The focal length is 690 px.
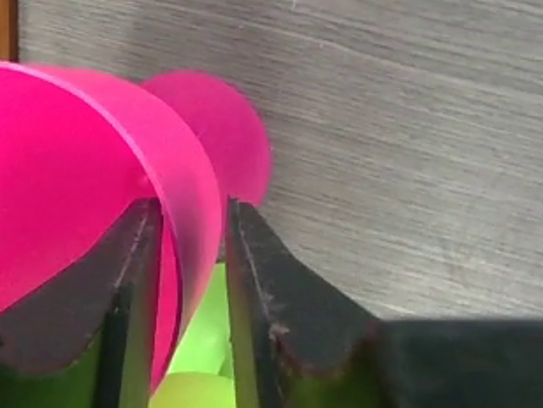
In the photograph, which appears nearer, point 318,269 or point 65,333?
point 65,333

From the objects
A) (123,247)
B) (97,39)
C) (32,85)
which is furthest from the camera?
(97,39)

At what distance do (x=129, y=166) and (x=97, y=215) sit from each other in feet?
0.06

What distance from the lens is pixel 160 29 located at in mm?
286

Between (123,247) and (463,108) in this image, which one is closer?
(123,247)

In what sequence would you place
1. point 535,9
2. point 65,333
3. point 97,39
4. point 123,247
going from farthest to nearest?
point 97,39, point 535,9, point 123,247, point 65,333

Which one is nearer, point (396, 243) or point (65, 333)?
point (65, 333)

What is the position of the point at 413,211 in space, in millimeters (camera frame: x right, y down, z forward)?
(57, 3, 289)

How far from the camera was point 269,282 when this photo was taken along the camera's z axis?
0.10m

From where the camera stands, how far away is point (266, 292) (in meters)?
0.09

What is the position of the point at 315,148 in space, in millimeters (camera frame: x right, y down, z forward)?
(18, -23, 288)

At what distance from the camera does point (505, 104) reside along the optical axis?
0.907ft

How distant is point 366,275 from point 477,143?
70mm

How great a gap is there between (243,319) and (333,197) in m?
0.21

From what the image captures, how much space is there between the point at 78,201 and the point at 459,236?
0.15 meters

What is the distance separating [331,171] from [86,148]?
114 millimetres

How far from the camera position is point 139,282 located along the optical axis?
0.318ft

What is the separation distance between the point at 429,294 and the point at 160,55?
0.15m

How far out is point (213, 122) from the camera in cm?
26.4

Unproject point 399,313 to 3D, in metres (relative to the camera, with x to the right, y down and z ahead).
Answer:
(0.052, 0.045, 0.298)

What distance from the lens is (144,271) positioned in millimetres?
108

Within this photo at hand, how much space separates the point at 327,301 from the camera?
0.303 ft

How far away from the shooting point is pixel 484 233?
0.943ft
